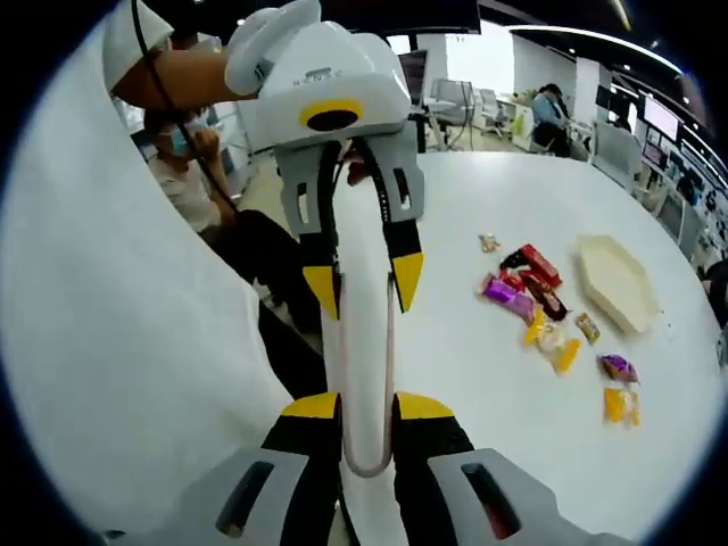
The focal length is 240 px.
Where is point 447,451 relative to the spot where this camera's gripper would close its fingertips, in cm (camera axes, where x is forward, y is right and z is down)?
(-7.1, 1.3, -0.4)

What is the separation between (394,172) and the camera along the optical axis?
13.8cm

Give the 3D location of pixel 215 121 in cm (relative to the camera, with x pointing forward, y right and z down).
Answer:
(201.7, -188.1, -198.2)

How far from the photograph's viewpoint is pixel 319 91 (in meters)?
0.068

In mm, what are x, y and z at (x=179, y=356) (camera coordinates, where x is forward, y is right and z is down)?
(120, -128, 50)

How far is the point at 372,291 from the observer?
11.94 inches

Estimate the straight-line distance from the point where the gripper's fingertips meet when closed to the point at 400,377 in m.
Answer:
0.108

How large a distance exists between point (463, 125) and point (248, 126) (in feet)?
10.656

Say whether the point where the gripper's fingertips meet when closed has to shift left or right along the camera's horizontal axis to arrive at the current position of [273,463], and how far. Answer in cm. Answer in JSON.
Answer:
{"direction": "left", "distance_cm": 3.7}

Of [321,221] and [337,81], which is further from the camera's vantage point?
[321,221]

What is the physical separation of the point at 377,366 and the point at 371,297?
91mm

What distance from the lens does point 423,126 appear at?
32.35 inches

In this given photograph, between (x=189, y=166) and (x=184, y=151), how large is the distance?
104 millimetres

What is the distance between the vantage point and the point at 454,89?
78.83 inches

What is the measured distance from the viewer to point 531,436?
15.8 centimetres

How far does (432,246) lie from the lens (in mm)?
347

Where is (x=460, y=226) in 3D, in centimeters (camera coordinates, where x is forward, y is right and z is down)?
(37.3, 15.3, -9.1)

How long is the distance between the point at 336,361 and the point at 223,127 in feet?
10.446

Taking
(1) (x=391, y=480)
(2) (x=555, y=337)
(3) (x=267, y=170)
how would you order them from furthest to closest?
(3) (x=267, y=170)
(2) (x=555, y=337)
(1) (x=391, y=480)

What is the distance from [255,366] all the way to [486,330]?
24.1 centimetres

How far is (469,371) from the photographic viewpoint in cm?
21.8

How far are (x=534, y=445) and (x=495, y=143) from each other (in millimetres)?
4033

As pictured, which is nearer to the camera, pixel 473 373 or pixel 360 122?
pixel 360 122

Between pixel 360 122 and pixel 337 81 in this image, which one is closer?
pixel 337 81

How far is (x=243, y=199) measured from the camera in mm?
2293

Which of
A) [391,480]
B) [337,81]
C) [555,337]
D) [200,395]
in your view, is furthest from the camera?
[555,337]

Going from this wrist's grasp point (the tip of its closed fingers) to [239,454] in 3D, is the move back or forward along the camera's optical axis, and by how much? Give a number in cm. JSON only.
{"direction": "back", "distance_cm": 7.9}
